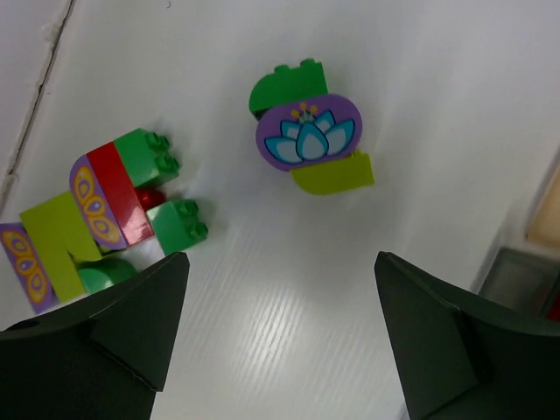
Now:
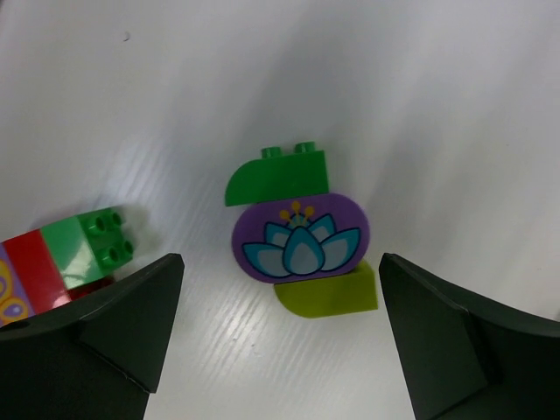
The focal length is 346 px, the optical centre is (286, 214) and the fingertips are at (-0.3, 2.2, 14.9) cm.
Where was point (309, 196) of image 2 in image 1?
[312, 97]
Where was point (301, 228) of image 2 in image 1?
[308, 123]
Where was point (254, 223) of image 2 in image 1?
[272, 122]
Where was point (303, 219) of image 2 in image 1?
[309, 116]
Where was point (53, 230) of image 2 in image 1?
[123, 142]
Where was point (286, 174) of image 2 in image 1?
[294, 82]
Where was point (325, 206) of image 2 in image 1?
[326, 104]
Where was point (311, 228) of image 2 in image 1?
[316, 122]
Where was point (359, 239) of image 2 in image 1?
[354, 127]
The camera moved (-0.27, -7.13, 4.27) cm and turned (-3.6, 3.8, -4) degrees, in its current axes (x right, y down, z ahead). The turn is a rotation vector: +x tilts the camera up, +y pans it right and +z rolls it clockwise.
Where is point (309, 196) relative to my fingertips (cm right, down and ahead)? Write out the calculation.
Same point in image 1: (312, 97)
Lens distortion: small
Without the rotation = (312, 97) rotated by (3.6, -3.8, 4) degrees = (298, 74)
Shift in y = 74 - 196 = -122 px
Pixels from centre = 74 - 214 = -140 px
Depth = (focal length × move down - pixels from centre × move ahead) / shift = (346 × (-7.13) - (-140) × 4.27) / (-122) = (-2466.98 - (-597.8)) / (-122) = -1869.18 / (-122) = 15.3 cm
Right of the camera = (x - centre x) × depth / focal length = (309 - 286) × 15.3 / 346 = 1.0 cm
Down from the camera = (y - centre y) × depth / focal length = (196 - 214) × 15.3 / 346 = -0.8 cm
From the fingertips = (right, down, depth) - fingertips = (1.0, -0.8, 15.3) - (-0.3, 2.2, 14.9) = (1.3, -3.0, 0.4) cm
Between the fingers? no
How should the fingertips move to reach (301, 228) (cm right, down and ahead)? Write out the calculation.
Same point in image 1: (308, 123)
Lens distortion: small
Without the rotation = (308, 123) rotated by (3.6, -3.8, 4) degrees = (292, 101)
Shift in y = 101 - 228 = -127 px
Pixels from centre = 101 - 214 = -113 px
Depth = (focal length × move down - pixels from centre × move ahead) / shift = (346 × (-7.13) - (-113) × 4.27) / (-127) = (-2466.98 - (-482.51)) / (-127) = -1984.47 / (-127) = 15.6 cm
Right of the camera = (x - centre x) × depth / focal length = (301 - 286) × 15.6 / 346 = 0.7 cm
Down from the camera = (y - centre y) × depth / focal length = (228 - 214) × 15.6 / 346 = 0.6 cm
From the fingertips = (right, down, depth) - fingertips = (0.7, 0.6, 15.6) - (-0.3, 2.2, 14.9) = (1.0, -1.6, 0.7) cm
Between the fingers? no
